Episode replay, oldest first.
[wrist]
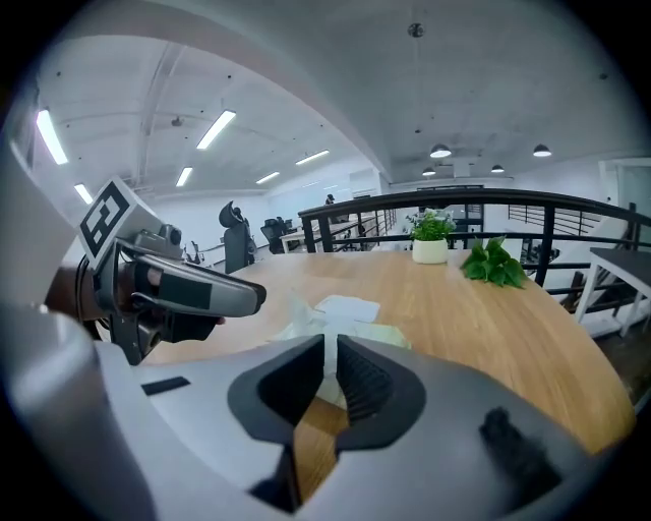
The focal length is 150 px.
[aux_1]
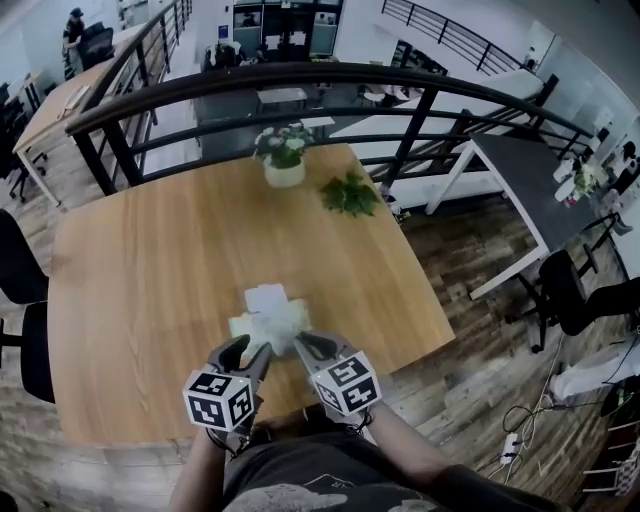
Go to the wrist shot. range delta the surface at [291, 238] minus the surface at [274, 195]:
-11.8 feet
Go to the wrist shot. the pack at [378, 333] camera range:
0.5 feet
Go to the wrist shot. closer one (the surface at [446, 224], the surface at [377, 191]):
the surface at [446, 224]
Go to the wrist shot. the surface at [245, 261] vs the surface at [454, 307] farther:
the surface at [245, 261]
